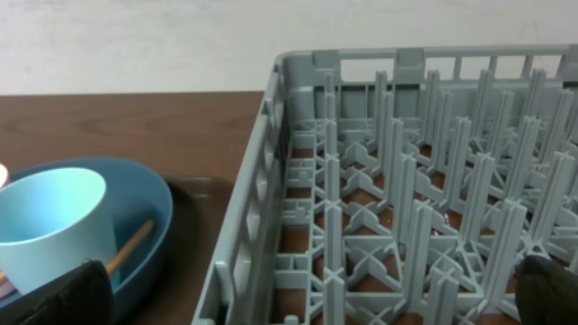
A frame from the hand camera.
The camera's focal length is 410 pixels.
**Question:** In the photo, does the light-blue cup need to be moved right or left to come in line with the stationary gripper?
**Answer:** Right

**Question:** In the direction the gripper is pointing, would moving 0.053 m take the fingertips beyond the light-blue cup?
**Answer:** No

